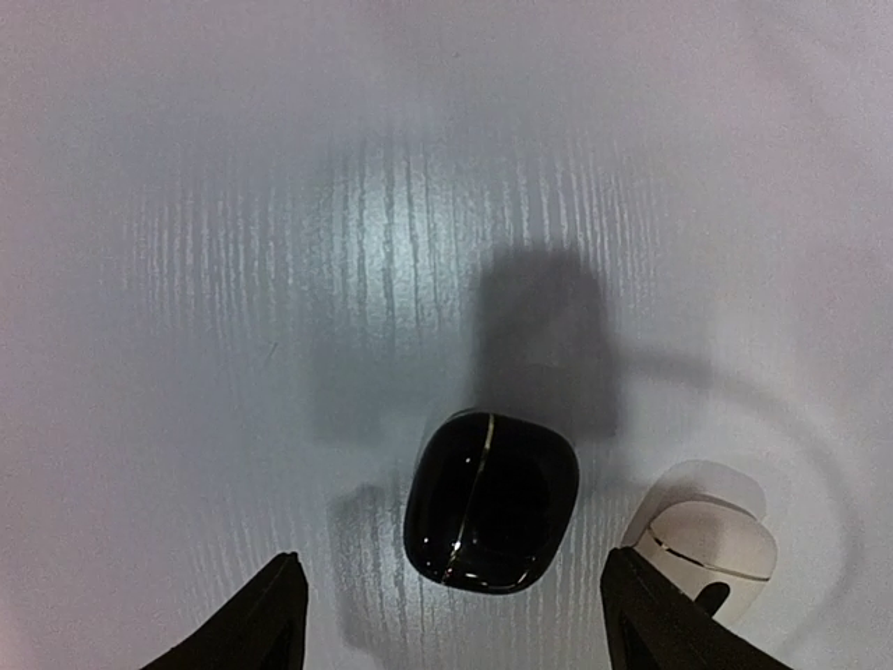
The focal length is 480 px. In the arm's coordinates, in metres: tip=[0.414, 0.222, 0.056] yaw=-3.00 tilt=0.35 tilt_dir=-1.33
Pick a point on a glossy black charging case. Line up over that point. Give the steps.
Glossy black charging case: pixel (497, 478)
Going straight down, the gripper lands at: (457, 526)
Offset right in the image ≈ 0.011 m
Offset up in the image ≈ 0.014 m
Image right, in the arm's axes = (cos(yaw), sin(yaw)) = (cos(-3.00), sin(-3.00)) = (-0.990, -0.141)
Image up, in the arm's axes = (-sin(yaw), cos(yaw)) = (0.141, -0.990)
Move = offset right × image right + offset up × image up = 0.011 × (-0.990, -0.141) + 0.014 × (0.141, -0.990) = (-0.009, -0.015) m
Target = tip + move = (0.414, 0.222) + (-0.009, -0.015) = (0.405, 0.207) m
Length of the move = √((-0.009)² + (-0.015)²) = 0.017 m
Lined up to begin with (within 0.02 m)? 0.017 < 0.02, so yes
